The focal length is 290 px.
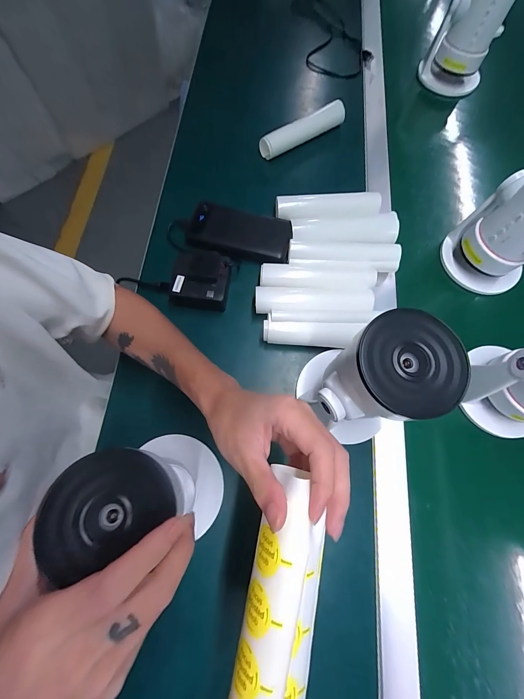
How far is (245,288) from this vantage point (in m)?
0.430

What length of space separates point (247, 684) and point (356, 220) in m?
0.486

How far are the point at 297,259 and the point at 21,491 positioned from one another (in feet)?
1.318

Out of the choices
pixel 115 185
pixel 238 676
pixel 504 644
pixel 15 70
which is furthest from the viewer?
pixel 115 185

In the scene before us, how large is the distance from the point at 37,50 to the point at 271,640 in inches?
69.78

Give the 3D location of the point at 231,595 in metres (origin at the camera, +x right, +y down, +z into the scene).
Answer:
(-0.034, 0.273, 0.324)

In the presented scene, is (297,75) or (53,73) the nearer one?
(297,75)

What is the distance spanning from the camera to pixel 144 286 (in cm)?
42.1

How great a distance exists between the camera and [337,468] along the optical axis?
192 mm

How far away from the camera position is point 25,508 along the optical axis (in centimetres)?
26.6

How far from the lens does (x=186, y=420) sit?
0.372 meters

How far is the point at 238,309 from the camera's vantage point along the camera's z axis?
0.422 meters

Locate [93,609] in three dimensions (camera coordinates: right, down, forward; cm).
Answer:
(-8.4, 12.9, 14.4)

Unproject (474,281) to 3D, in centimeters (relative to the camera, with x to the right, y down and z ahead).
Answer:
(31.9, -10.2, 43.7)

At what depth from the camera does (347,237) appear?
0.423 m

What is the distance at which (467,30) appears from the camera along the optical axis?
425 millimetres

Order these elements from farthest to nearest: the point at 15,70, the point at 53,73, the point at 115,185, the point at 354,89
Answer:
the point at 115,185 > the point at 53,73 > the point at 15,70 > the point at 354,89

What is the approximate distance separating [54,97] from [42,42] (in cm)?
22.6

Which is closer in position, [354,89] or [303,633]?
[303,633]

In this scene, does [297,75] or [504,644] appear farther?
[297,75]

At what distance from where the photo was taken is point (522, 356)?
296mm

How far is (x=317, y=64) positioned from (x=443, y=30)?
0.209 m

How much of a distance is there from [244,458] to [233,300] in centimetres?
26.8
